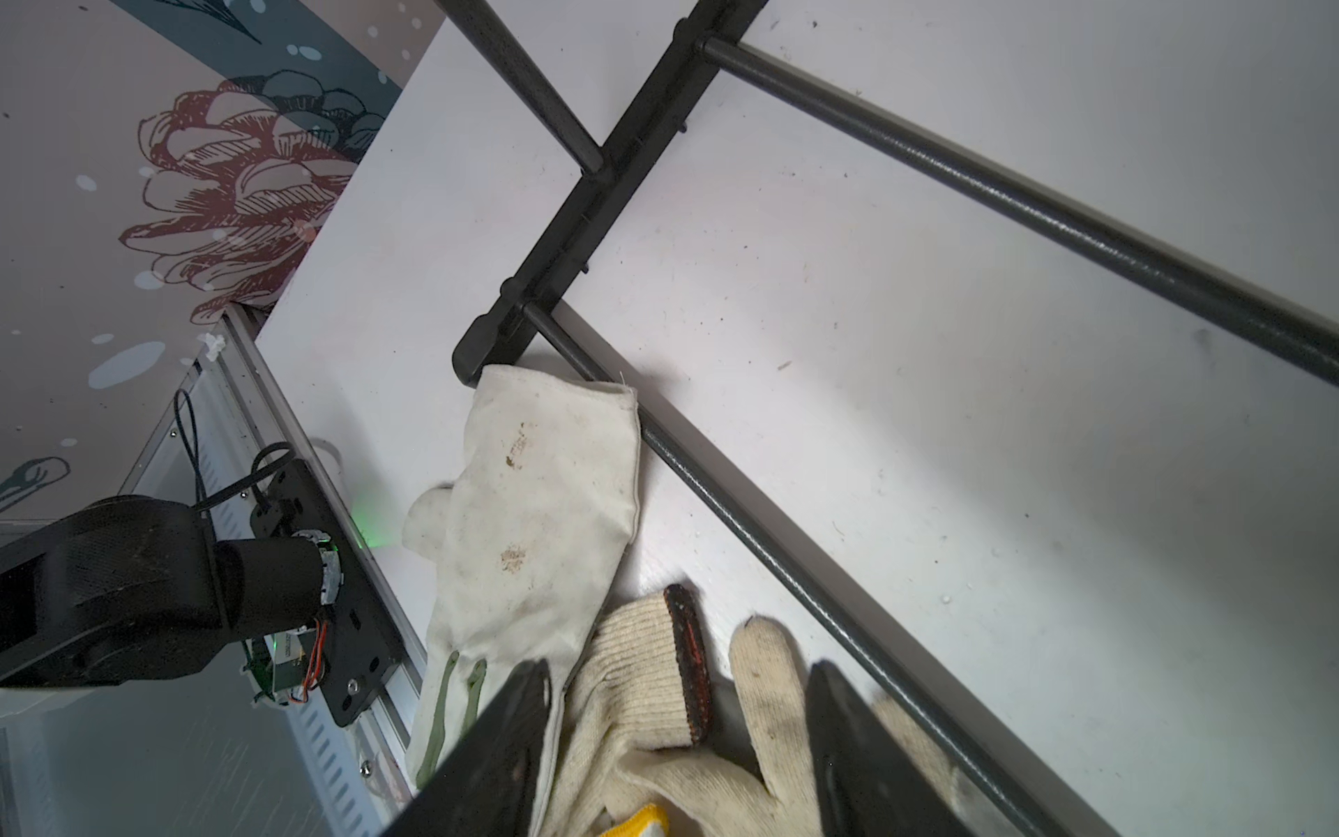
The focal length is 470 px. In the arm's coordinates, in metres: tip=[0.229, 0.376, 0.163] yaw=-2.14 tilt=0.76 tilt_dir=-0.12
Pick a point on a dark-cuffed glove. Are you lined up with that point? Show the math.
Dark-cuffed glove: at (637, 681)
Going straight down, the gripper lands at: (784, 591)
Gap right in the picture ≈ -0.077 m
Gap up in the picture ≈ -0.047 m
Picture right, in the arm's axes = (cos(yaw), sin(yaw)) = (cos(-2.14), sin(-2.14)) = (-0.539, -0.842)
Picture up, in the arm's axes = (-sin(yaw), cos(yaw)) = (0.842, -0.539)
Move = gap right × picture right + gap up × picture up = -0.077 × (-0.539, -0.842) + (-0.047) × (0.842, -0.539) = (0.002, 0.090) m
Goal = tip + move = (0.229, 0.376) + (0.002, 0.090) = (0.231, 0.466) m
Distance to move = √(0.002² + 0.090²) = 0.090 m
Lined up (within 0.02 m)? 0.090 ≥ 0.02, so no
